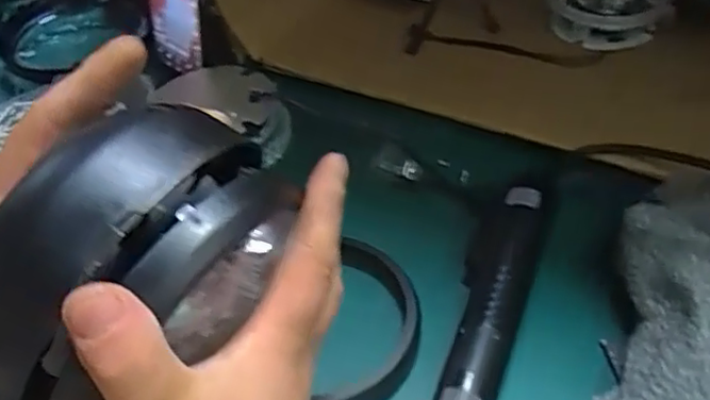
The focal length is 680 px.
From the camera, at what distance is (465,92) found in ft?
2.24

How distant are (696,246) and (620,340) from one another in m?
0.07

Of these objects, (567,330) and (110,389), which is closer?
(110,389)

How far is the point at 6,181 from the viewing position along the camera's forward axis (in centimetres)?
27.5

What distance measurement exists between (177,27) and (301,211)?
0.38 m

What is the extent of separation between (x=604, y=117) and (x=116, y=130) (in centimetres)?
53.3

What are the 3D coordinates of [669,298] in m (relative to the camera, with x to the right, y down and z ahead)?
(0.185, 0.058, 0.386)

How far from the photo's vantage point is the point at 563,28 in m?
0.66

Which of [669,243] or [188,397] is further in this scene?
[669,243]

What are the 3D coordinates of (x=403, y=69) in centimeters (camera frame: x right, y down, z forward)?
(4.8, -12.5, 66.1)

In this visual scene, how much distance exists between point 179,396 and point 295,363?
0.05 metres

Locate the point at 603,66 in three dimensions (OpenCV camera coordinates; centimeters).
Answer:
(23.6, -12.7, 63.4)

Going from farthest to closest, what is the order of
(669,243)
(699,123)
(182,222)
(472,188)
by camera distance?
(699,123), (472,188), (669,243), (182,222)

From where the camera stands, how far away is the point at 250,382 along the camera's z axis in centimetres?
24.3

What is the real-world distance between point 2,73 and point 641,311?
59.1 cm

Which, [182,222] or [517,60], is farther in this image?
[517,60]

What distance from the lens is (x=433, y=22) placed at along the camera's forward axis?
658 millimetres

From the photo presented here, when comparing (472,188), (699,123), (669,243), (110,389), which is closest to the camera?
(110,389)

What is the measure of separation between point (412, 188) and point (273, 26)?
11.98 inches

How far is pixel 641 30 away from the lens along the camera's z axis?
64.3 centimetres

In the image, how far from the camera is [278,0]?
0.71 metres

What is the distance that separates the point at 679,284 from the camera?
37.8cm

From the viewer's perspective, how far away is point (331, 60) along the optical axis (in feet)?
2.39
